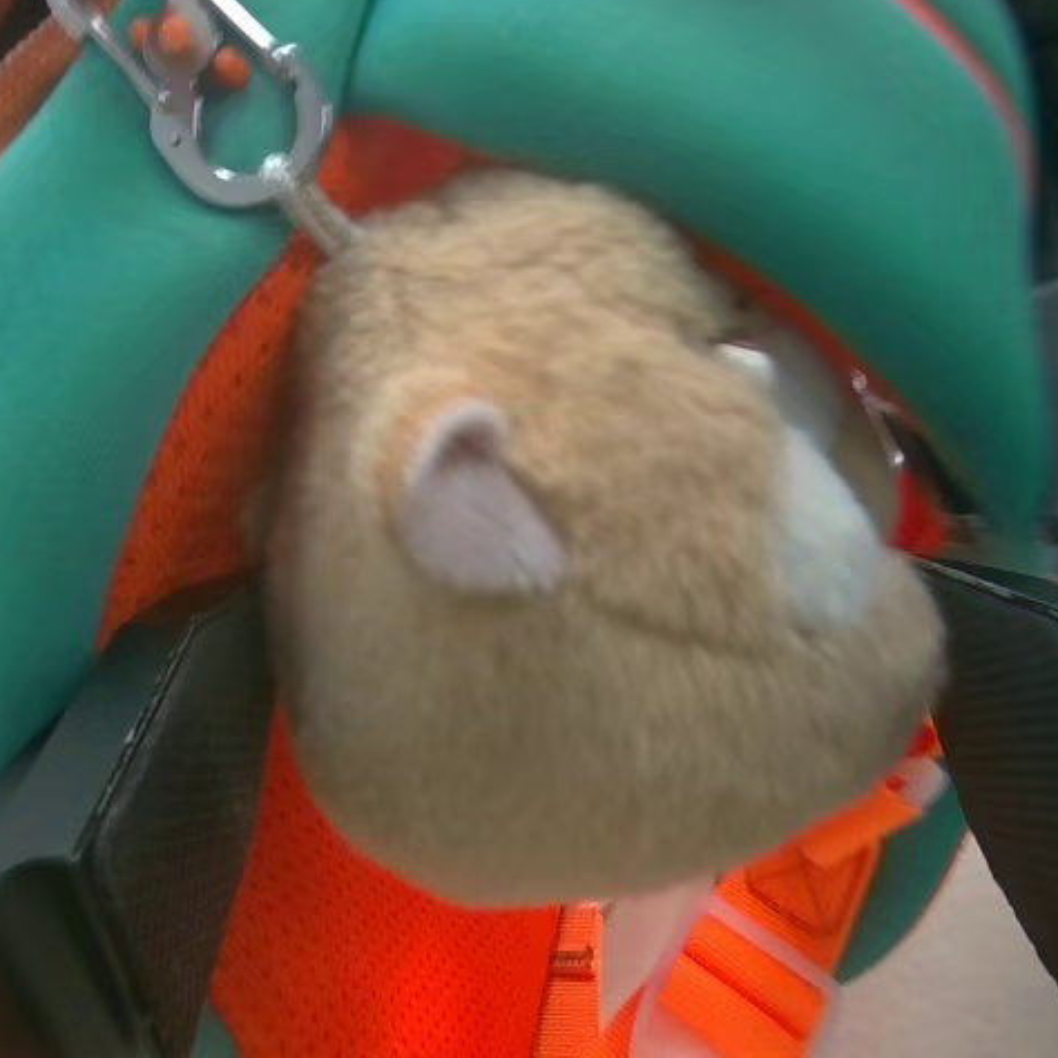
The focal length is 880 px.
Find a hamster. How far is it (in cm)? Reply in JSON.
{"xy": [606, 590], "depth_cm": 7.0}
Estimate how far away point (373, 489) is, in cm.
7.2
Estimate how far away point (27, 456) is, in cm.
7.2
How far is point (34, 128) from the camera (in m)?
0.074
